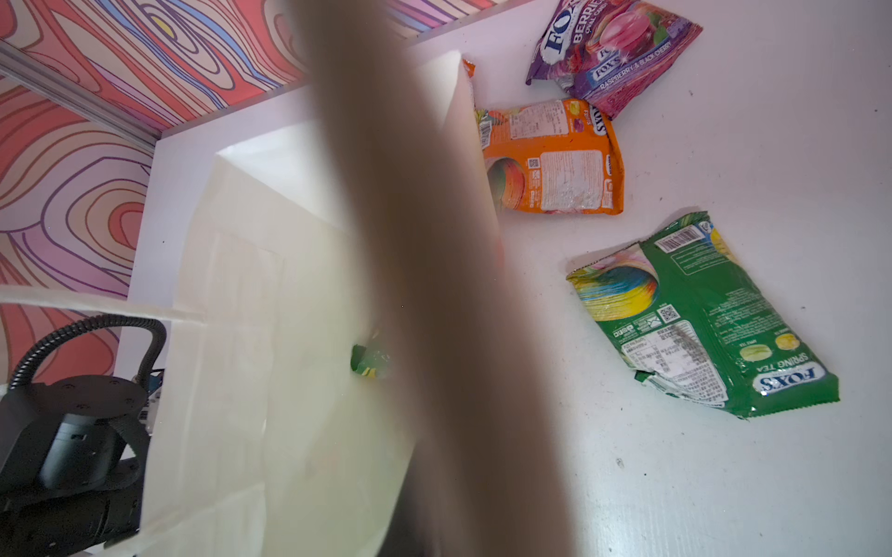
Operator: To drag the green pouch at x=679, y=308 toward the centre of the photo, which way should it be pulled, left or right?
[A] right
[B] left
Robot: B
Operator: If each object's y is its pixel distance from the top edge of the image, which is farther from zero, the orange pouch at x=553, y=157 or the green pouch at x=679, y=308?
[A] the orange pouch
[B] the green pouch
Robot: B
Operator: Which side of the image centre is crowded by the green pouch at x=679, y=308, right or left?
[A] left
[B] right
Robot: B
